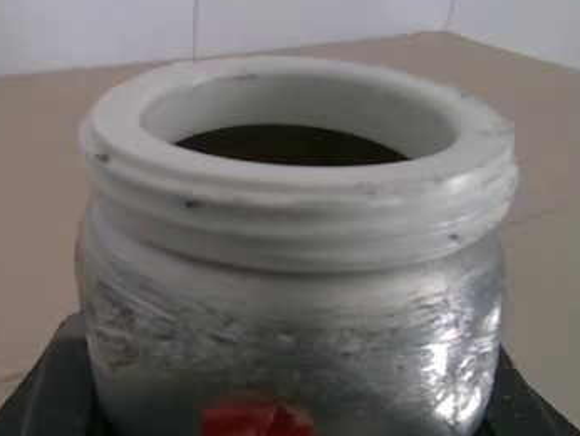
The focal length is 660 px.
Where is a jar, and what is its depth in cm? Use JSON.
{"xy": [332, 292], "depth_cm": 5.4}
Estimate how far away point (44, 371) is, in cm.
7.1
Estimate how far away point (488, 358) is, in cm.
6.2
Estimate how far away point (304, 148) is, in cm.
7.3
